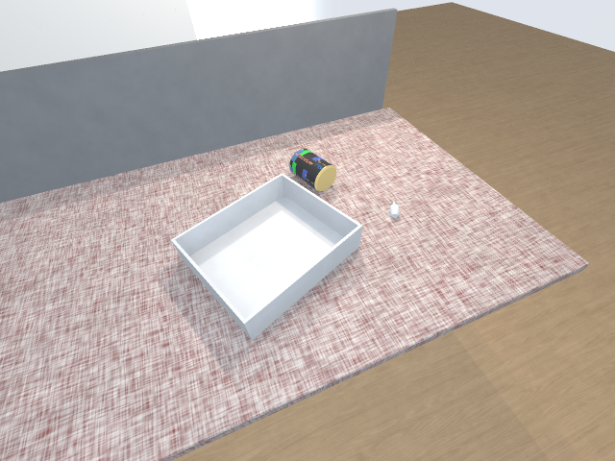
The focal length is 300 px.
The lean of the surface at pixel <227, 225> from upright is 1 degree.
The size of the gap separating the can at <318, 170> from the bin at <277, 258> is 5 centimeters.
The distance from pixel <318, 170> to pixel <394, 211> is 20 centimeters.
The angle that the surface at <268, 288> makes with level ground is 0 degrees.
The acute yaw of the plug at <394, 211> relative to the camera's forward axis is 11 degrees.
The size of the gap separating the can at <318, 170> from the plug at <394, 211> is 15 centimeters.
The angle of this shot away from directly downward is 42 degrees.
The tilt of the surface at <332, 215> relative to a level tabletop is 89 degrees.
